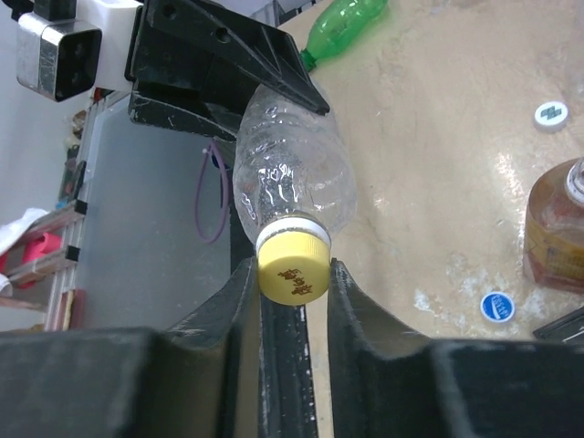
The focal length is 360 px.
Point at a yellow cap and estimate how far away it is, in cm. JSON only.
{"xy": [293, 257], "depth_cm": 13.2}
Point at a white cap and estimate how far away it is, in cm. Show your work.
Position in the image: (550, 118)
Edges: (551, 101), (551, 132)
Size in pixels = 132 - 101 = 31 px
Physical size: about 3.3 cm
Distance from the camera = focal length * physical size / size in pixels = 360 * 3.3 / 31 = 38.3 cm
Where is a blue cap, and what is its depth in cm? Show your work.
Position in the image: (497, 306)
Edges: (497, 292), (497, 322)
Size in pixels = 322 - 292 = 30 px
Physical size: about 2.8 cm
Distance from the camera = focal length * physical size / size in pixels = 360 * 2.8 / 30 = 33.6 cm
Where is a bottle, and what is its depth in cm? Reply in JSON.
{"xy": [295, 187], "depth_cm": 16.4}
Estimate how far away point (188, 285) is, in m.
0.55
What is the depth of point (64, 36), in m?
0.19
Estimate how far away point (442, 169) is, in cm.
42.0
